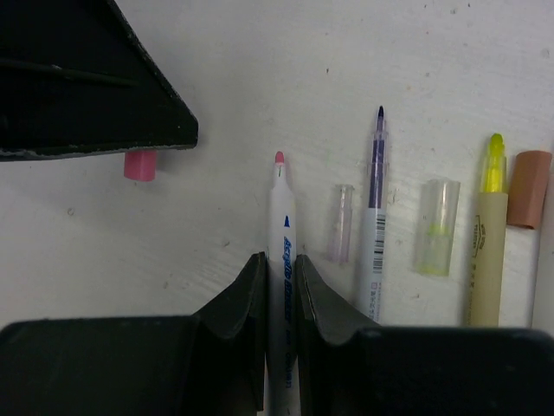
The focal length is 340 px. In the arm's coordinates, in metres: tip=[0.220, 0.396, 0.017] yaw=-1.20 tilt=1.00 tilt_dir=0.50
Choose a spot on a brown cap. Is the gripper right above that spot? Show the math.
Brown cap: at (528, 189)
Where the gripper would land: (280, 254)
Gap right in the image ~ 0.099 m
Gap up in the image ~ 0.026 m
Image right, in the arm's axes = (cos(yaw), sin(yaw)) = (cos(-1.20), sin(-1.20)) = (0.362, -0.932)
Image up, in the arm's axes = (-sin(yaw), cos(yaw)) = (0.932, 0.362)
Move = gap right * image right + gap up * image up = 0.099 * (0.362, -0.932) + 0.026 * (0.932, 0.362) = (0.060, -0.083) m
New position = tip + move = (0.220, 0.396) + (0.060, -0.083) = (0.280, 0.313) m
Length of the move = sqrt(0.060**2 + (-0.083)**2) = 0.102 m
Lined up (within 0.02 m)? 0.102 >= 0.02, so no
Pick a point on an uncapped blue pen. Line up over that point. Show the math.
Uncapped blue pen: at (375, 199)
Where the gripper would land: (280, 254)
Gap right in the image ~ 0.041 m
Gap up in the image ~ 0.024 m
Image right, in the arm's axes = (cos(yaw), sin(yaw)) = (cos(-1.20), sin(-1.20)) = (0.362, -0.932)
Image up, in the arm's axes = (-sin(yaw), cos(yaw)) = (0.932, 0.362)
Move = gap right * image right + gap up * image up = 0.041 * (0.362, -0.932) + 0.024 * (0.932, 0.362) = (0.037, -0.030) m
New position = tip + move = (0.220, 0.396) + (0.037, -0.030) = (0.257, 0.366) m
Length of the move = sqrt(0.037**2 + (-0.030)**2) = 0.048 m
Lined up to begin with (within 0.02 m)? 0.048 >= 0.02, so no
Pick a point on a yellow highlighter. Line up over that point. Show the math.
Yellow highlighter: at (490, 234)
Where the gripper would land: (280, 254)
Gap right in the image ~ 0.084 m
Gap up in the image ~ 0.008 m
Image right, in the arm's axes = (cos(yaw), sin(yaw)) = (cos(-1.20), sin(-1.20)) = (0.362, -0.932)
Image up, in the arm's axes = (-sin(yaw), cos(yaw)) = (0.932, 0.362)
Move = gap right * image right + gap up * image up = 0.084 * (0.362, -0.932) + 0.008 * (0.932, 0.362) = (0.038, -0.075) m
New position = tip + move = (0.220, 0.396) + (0.038, -0.075) = (0.258, 0.321) m
Length of the move = sqrt(0.038**2 + (-0.075)**2) = 0.084 m
Lined up to begin with (within 0.02 m)? 0.084 >= 0.02, so no
